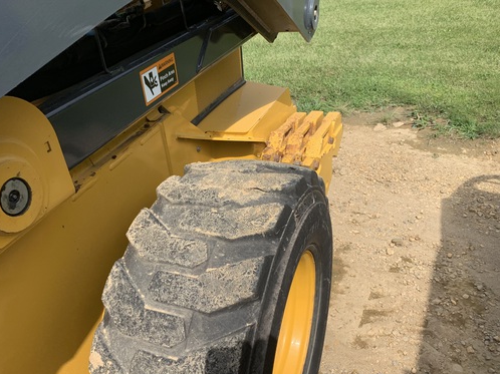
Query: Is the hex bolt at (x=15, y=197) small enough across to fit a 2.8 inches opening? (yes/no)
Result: yes
